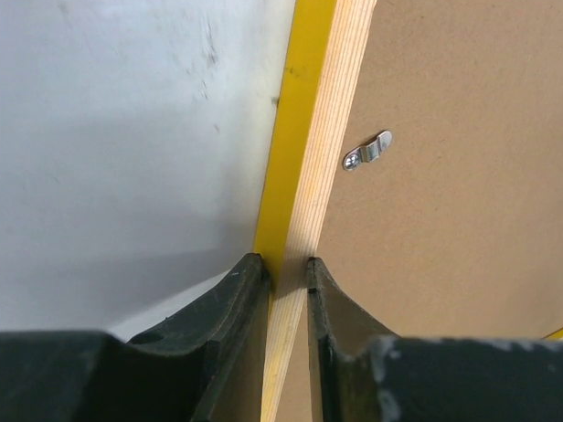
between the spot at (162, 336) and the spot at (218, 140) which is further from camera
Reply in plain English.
My answer is the spot at (218, 140).
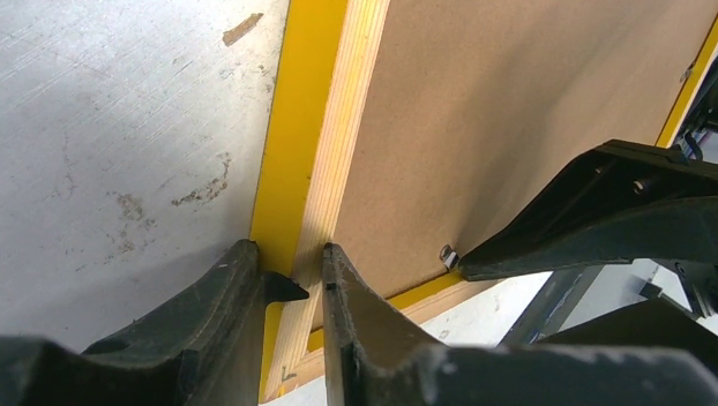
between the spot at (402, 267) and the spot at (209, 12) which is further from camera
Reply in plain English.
My answer is the spot at (402, 267).
